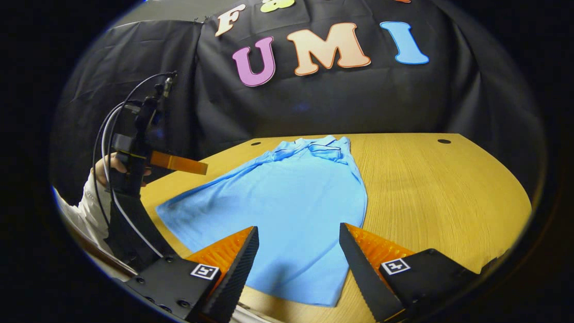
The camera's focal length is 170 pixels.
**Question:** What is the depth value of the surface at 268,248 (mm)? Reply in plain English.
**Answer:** The depth of the surface at 268,248 is 186 millimetres.

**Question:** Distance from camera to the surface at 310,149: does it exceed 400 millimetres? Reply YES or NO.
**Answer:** YES

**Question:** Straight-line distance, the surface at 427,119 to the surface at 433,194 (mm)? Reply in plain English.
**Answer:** The distance separating the surface at 427,119 and the surface at 433,194 is roughly 552 millimetres.

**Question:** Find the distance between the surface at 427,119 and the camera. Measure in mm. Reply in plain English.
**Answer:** The range from the camera to the surface at 427,119 is 502 millimetres.

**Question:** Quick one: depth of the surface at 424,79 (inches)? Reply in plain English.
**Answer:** Seen from the camera, the surface at 424,79 lies at a depth of 16.6 inches.

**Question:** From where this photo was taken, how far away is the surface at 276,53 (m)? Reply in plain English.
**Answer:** The surface at 276,53 has a depth from the camera of 0.682 metres.

